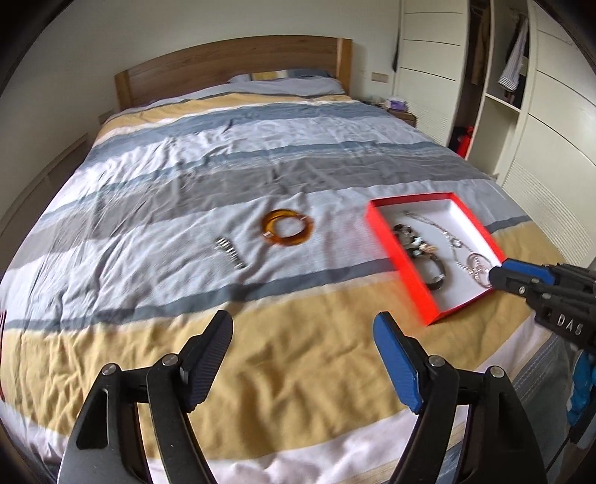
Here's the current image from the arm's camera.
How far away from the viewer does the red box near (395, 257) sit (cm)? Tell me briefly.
Roughly 29.9 centimeters from the viewpoint.
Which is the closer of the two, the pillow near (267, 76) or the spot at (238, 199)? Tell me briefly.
The spot at (238, 199).
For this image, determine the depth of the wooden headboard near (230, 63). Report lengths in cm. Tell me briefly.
Depth: 116.9 centimeters.
